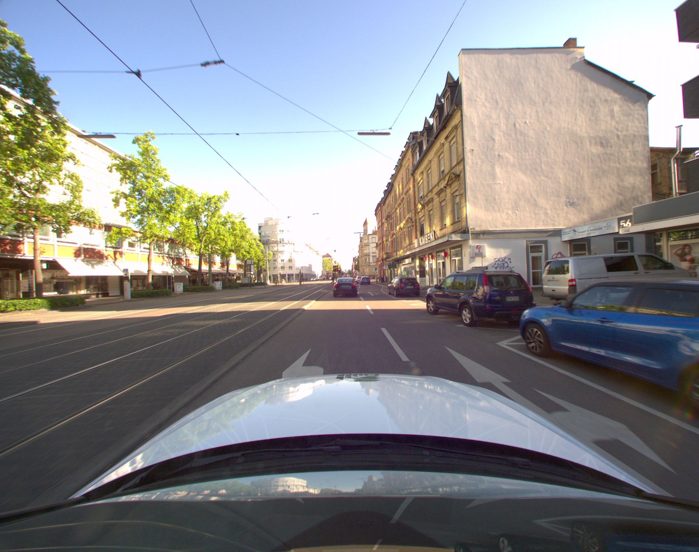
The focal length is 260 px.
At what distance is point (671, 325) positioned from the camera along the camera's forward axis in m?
2.98

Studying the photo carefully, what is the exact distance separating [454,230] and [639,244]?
37.9 feet

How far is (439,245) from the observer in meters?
20.1

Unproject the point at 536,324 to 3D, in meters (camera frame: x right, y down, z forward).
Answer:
(3.49, 0.95, 5.02)

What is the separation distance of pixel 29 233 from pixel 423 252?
31.8m

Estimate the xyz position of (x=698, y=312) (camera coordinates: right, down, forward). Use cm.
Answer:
(375, 41, 285)

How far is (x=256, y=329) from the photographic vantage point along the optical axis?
25.1ft

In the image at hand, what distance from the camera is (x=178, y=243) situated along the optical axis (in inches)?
1438

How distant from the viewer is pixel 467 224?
1698cm

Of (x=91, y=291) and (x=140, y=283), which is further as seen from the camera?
(x=140, y=283)

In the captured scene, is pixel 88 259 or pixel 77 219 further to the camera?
pixel 88 259

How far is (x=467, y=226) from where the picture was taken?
17.0m

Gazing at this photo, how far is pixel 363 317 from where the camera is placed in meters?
9.68

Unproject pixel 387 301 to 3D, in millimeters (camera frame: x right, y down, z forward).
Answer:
(2058, 1624, 16003)

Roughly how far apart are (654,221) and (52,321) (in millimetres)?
27665

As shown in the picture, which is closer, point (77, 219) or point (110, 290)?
point (77, 219)

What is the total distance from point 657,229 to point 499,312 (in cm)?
1000

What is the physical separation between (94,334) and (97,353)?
11.5 feet

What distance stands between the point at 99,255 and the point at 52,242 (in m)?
4.25

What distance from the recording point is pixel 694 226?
33.9ft

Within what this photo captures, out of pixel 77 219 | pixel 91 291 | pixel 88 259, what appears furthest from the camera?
pixel 91 291

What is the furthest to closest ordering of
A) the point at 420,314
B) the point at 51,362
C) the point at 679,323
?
the point at 420,314 > the point at 51,362 > the point at 679,323

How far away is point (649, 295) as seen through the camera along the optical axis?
3.49m
